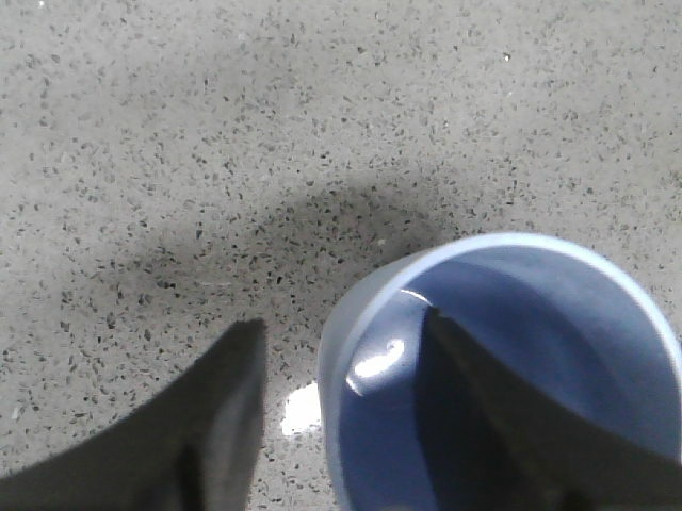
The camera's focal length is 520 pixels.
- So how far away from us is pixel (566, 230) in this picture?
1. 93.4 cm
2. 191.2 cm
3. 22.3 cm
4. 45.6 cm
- 3.
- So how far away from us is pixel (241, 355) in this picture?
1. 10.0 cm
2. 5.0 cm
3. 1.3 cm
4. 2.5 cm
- 1.
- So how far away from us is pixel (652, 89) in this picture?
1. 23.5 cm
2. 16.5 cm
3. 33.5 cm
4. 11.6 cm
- 1.
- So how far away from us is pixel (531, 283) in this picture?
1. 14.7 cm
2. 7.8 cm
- 1.
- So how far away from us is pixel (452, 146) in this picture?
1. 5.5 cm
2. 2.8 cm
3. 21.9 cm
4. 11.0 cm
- 3.
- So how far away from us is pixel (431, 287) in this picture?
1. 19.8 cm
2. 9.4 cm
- 1.
